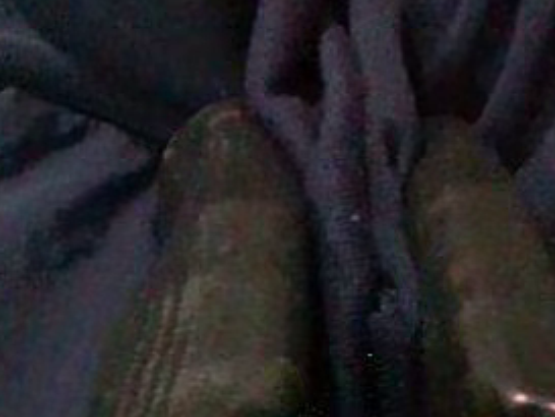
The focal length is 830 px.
Which one is less deep in the scene, the spot at pixel (427, 322) or the spot at pixel (159, 76)?
A. the spot at pixel (427, 322)
B. the spot at pixel (159, 76)
A.
closer to camera: the spot at pixel (405, 259) or the spot at pixel (13, 37)?
A. the spot at pixel (13, 37)
B. the spot at pixel (405, 259)
B.
Need depth of the spot at pixel (210, 100) from the camera.
A. 15.4 centimetres
B. 10.2 centimetres
B.
Tell me how far it is between the spot at pixel (159, 76) and the spot at pixel (210, 100). (in cm)
0.7 centimetres
Distance of the spot at pixel (171, 66) from the lens?
A. 4.5 centimetres
B. 10.3 centimetres
C. 15.6 centimetres
D. 6.8 centimetres
B.
Tell me how far into the scene the spot at pixel (434, 37) sits, measured from the camera.
A. 4.8 centimetres
B. 3.4 centimetres
C. 9.9 centimetres
D. 6.9 centimetres
C.
